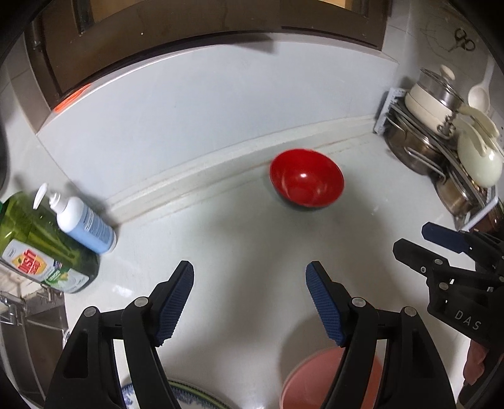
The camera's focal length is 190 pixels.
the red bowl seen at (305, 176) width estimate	0.120 m
